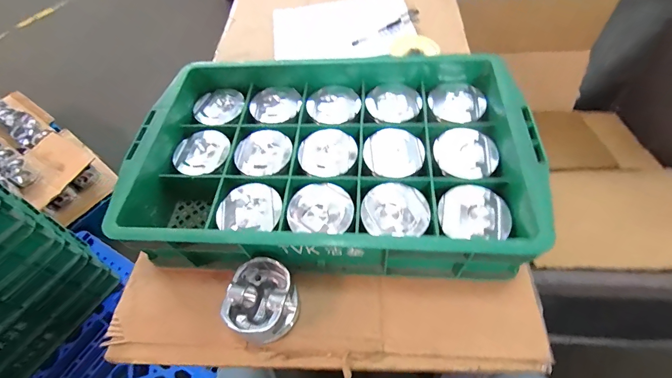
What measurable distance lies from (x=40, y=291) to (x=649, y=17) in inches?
66.00

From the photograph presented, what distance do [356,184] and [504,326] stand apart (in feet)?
0.777

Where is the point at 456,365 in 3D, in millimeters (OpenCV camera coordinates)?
(135, 198, 382)

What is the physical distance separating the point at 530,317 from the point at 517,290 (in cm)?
3.1

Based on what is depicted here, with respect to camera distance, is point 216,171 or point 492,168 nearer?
point 492,168

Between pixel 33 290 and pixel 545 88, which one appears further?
pixel 545 88

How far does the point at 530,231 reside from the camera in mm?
360

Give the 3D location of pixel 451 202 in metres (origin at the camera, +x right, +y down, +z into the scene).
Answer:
(0.141, 0.017, 0.416)

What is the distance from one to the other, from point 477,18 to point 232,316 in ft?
2.918

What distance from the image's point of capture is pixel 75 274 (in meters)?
0.905

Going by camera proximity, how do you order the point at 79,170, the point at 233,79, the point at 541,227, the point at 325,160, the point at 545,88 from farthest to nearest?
the point at 79,170, the point at 545,88, the point at 233,79, the point at 325,160, the point at 541,227

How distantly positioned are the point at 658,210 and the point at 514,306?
551 mm

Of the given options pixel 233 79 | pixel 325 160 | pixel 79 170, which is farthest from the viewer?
pixel 79 170

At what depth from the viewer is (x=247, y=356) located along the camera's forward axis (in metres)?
0.399

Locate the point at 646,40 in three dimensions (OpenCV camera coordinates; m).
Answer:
(0.815, -0.389, 0.890)

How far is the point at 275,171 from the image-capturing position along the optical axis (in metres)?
0.473

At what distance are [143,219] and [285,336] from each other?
235 millimetres

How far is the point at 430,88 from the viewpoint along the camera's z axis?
21.12 inches

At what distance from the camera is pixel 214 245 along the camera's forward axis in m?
0.386

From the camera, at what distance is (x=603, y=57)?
96.6 cm

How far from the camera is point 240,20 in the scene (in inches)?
31.66

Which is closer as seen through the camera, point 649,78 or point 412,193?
point 412,193

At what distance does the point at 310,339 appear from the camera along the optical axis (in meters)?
0.399
